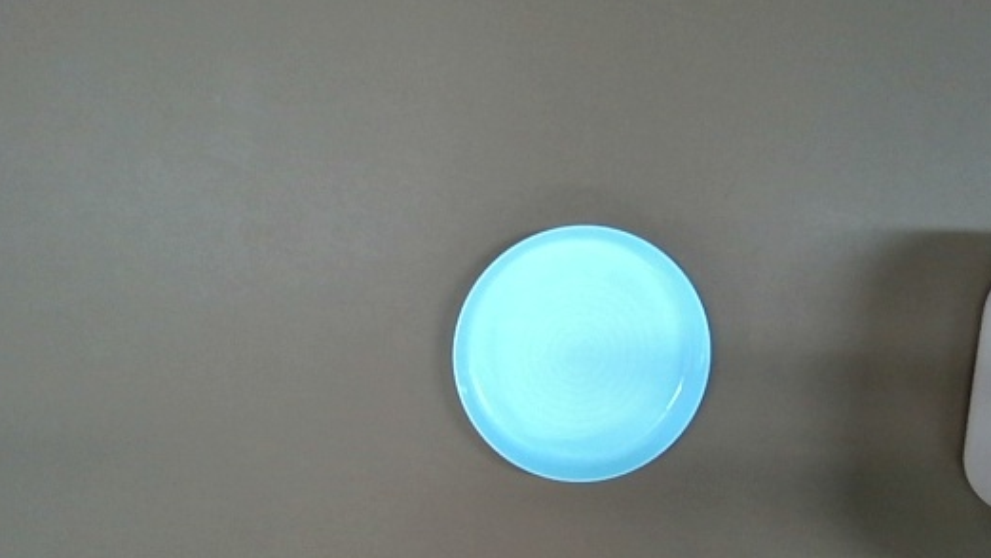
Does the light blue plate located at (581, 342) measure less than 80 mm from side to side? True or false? False
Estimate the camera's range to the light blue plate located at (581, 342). 542 mm
